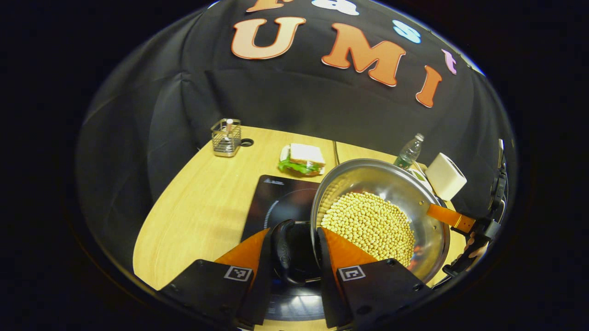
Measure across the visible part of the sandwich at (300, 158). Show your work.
Actual size ≈ 14.5 cm
Endpoints: (280, 155), (325, 163)
Apparent size = sqrt((325 - 280)^2 + (163 - 155)^2) = 46 px
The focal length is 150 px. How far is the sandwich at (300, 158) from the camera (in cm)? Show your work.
Distance = focal length * actual size / apparent size = 150 * 14.5 / 46 = 47.3 cm
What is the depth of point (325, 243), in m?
0.101
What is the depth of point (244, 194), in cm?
32.9
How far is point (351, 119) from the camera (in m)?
0.584
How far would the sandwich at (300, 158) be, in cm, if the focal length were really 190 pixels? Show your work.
Distance = focal length * actual size / apparent size = 190 * 14.5 / 46 = 59.9 cm
